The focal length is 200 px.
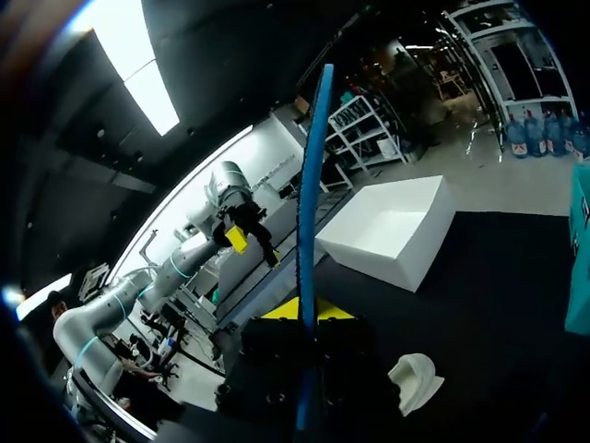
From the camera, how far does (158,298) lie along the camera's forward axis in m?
0.49

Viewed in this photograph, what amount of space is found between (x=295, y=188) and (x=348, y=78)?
2.26m

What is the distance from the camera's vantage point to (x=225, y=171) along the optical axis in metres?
0.47

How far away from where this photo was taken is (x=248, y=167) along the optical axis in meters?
4.44

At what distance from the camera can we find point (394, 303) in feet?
1.41

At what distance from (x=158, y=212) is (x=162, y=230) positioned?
0.46 m

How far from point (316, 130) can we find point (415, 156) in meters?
3.37

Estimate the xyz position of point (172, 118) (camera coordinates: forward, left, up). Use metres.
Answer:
(1.503, 1.511, 1.207)

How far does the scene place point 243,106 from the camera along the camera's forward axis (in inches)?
162.02

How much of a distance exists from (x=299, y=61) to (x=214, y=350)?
4.90 meters

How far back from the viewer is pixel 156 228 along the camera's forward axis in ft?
12.13

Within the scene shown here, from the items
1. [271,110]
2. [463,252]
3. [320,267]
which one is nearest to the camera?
[463,252]

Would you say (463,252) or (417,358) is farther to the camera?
(463,252)

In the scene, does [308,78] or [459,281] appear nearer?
[459,281]

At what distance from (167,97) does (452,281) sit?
225.2 centimetres

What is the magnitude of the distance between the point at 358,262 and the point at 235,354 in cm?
64.1

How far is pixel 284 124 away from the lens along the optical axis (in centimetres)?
454.3

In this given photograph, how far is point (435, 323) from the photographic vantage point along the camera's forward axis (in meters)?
0.31

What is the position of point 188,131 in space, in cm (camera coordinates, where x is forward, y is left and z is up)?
(346.1, 279.2, 222.1)

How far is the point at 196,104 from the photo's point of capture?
2815 mm

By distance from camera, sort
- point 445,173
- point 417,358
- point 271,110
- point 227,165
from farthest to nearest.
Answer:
1. point 271,110
2. point 445,173
3. point 227,165
4. point 417,358

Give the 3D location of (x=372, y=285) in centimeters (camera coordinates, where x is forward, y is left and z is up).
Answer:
(52.8, -18.7, -17.0)

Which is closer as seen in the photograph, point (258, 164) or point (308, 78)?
point (308, 78)
